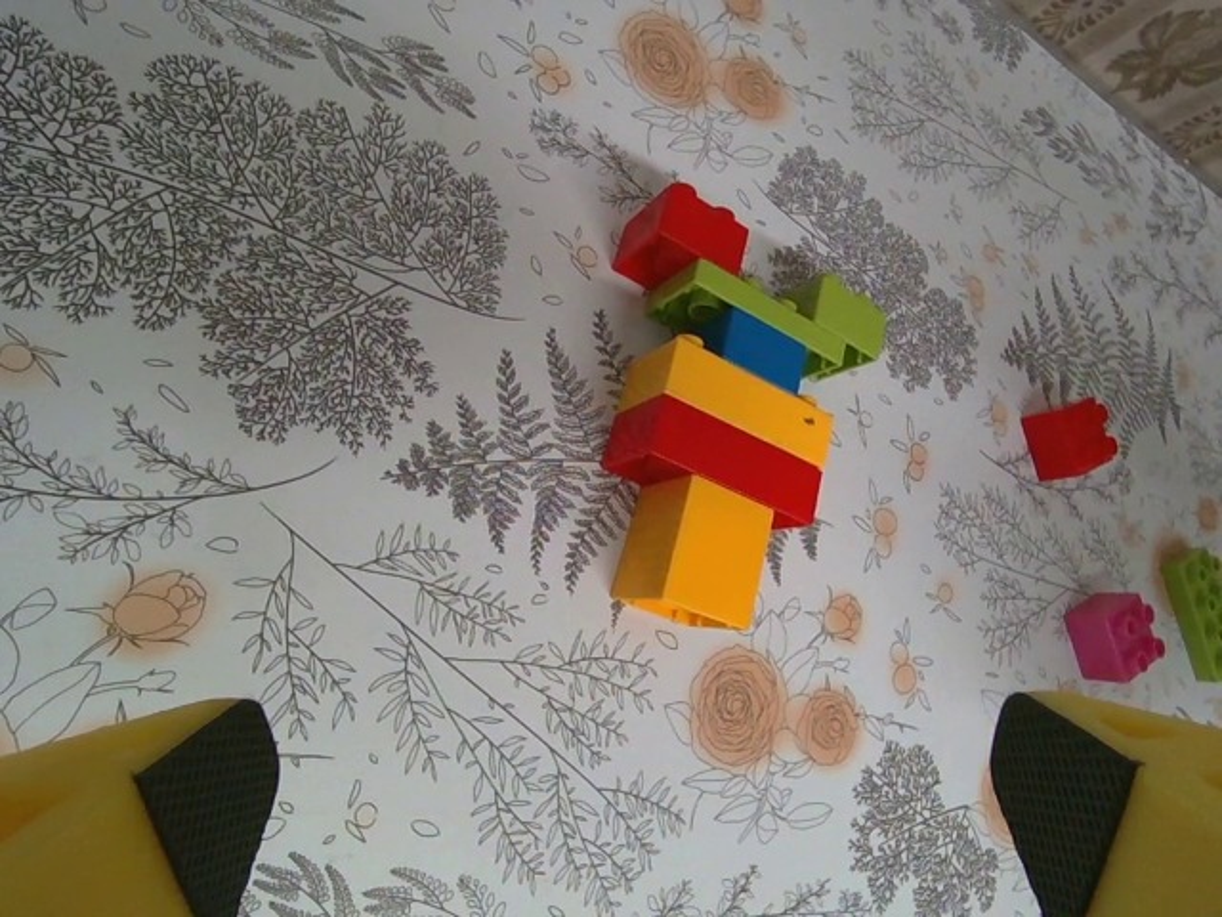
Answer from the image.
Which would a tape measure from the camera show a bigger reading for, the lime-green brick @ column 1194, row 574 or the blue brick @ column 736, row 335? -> The lime-green brick
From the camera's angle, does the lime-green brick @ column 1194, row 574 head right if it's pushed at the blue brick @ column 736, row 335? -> No
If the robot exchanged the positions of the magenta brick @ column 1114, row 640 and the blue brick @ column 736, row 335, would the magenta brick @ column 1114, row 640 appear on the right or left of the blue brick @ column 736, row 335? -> Left
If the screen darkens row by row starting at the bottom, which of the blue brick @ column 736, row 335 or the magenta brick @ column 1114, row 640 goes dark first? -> The magenta brick
